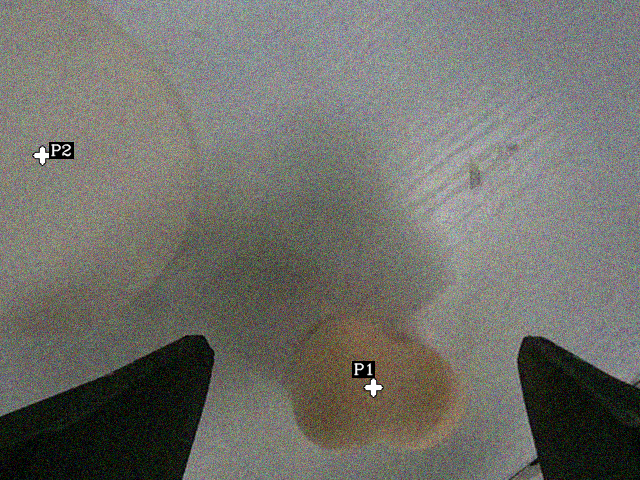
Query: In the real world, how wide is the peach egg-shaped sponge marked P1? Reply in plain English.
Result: The peach egg-shaped sponge marked P1: about 0.037 meters.
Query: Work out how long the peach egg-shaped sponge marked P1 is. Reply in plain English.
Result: 0.057 meters, roughly.
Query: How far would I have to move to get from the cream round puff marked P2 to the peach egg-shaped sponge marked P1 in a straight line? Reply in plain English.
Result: It comes to 0.108 meters.
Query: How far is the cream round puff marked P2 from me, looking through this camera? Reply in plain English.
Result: Approximately 0.140 meters.
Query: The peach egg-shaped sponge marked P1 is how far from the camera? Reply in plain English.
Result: It's about 0.161 meters away.
